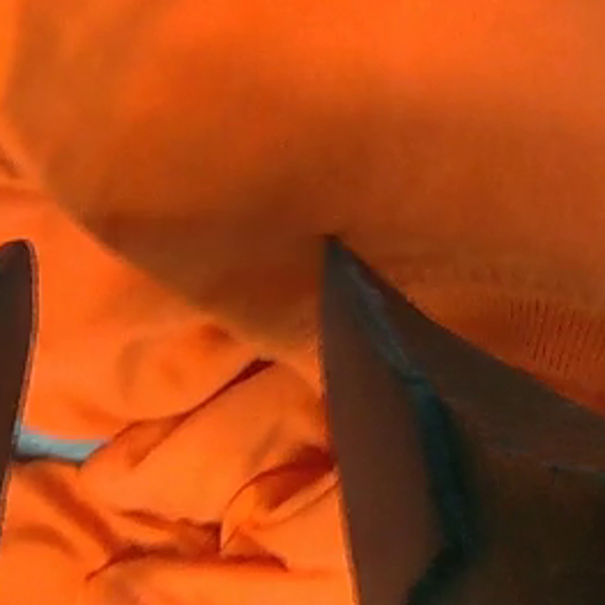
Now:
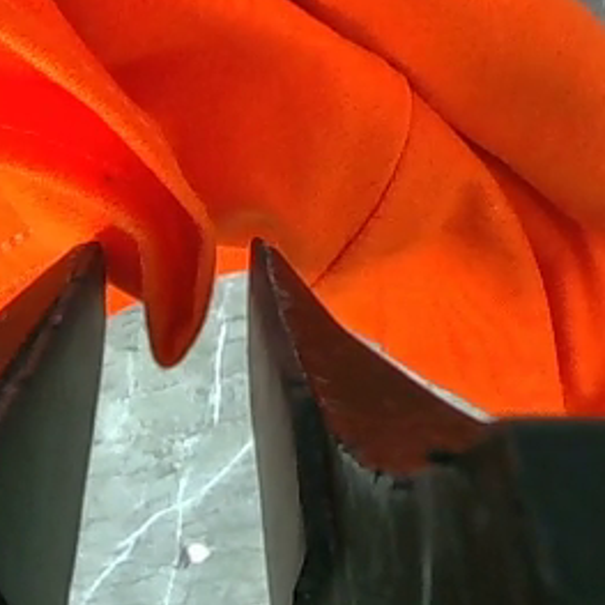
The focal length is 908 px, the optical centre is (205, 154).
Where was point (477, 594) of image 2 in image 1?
on the gripper
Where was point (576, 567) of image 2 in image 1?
on the gripper
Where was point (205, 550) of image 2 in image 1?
out of view
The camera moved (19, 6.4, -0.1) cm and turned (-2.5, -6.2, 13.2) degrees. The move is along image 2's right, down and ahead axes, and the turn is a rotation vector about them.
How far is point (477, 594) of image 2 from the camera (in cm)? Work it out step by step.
In image 1: it moves with the camera, so can't triangulate
Estimated depth: about 3.7 cm
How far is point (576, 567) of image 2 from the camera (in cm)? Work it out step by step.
In image 1: it moves with the camera, so can't triangulate
Estimated depth: about 3.0 cm
